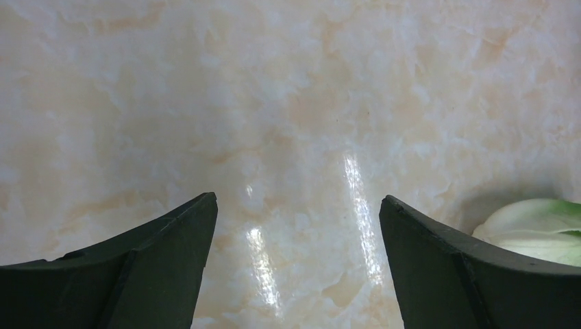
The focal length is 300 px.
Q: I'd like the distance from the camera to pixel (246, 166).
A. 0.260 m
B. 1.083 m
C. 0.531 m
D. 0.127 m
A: A
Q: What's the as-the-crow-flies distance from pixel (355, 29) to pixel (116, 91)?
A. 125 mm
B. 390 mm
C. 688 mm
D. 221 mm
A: D
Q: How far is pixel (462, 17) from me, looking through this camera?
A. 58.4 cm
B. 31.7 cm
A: B
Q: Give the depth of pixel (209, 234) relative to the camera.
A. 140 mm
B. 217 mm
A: A
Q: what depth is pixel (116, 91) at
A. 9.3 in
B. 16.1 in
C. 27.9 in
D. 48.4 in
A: A
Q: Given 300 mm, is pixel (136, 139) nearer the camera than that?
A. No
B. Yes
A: B
